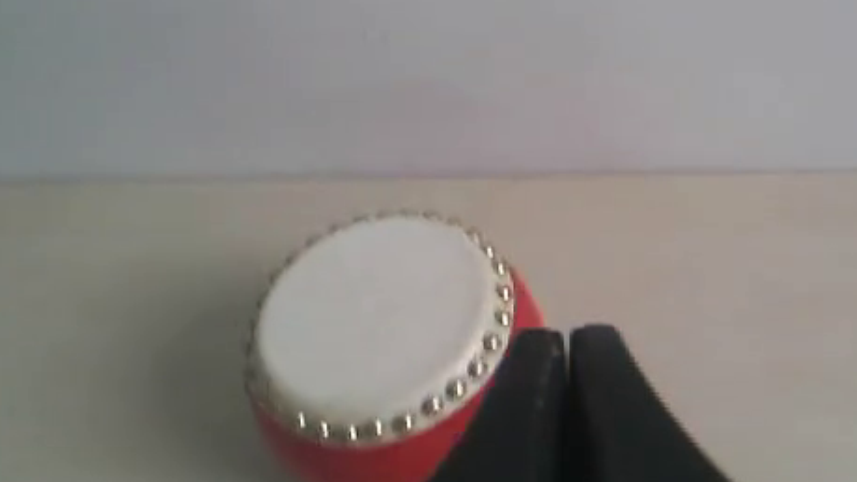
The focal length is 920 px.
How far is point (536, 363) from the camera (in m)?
0.10
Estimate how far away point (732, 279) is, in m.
0.51
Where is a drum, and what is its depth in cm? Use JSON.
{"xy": [387, 326], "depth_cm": 39.7}
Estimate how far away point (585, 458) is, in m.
0.09
